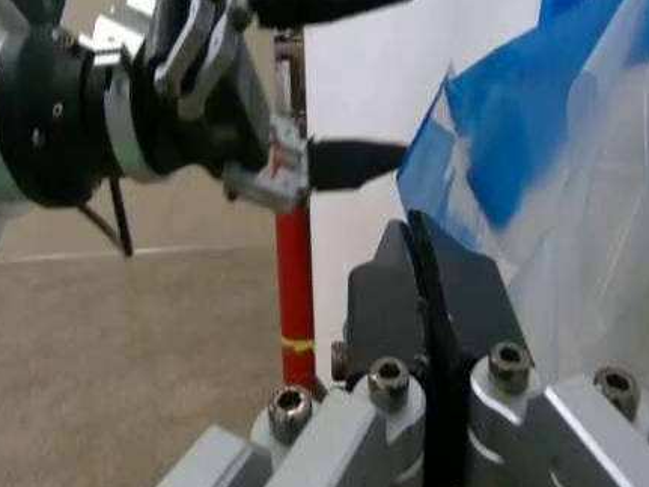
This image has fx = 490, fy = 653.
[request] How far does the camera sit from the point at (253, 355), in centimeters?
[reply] 130.6 cm
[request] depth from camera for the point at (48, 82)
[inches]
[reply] 9.1 in
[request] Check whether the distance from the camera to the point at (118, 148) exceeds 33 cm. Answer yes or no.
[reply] No
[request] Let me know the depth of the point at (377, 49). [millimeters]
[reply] 706 mm
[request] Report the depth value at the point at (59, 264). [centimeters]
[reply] 201.8 cm
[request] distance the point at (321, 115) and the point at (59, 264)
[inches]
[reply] 60.6 in
